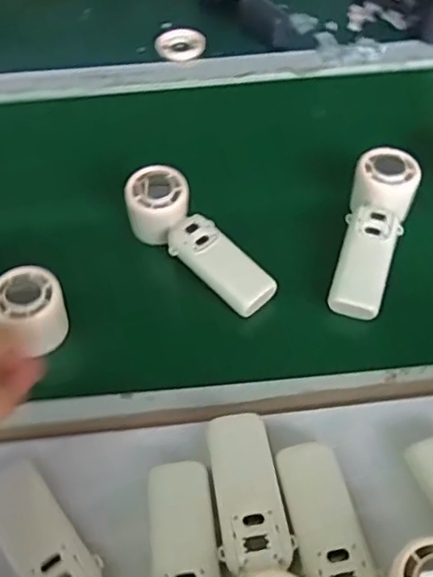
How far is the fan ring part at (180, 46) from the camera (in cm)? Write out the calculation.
Edges: (154, 44), (206, 44)
Physical size ≈ 6.7 cm
Size in the image = 206 - 154 = 52 px
Focal length ≈ 600 px
Distance from the camera = focal length × physical size / size in the image = 600 × 6.7 / 52 = 77.3 cm
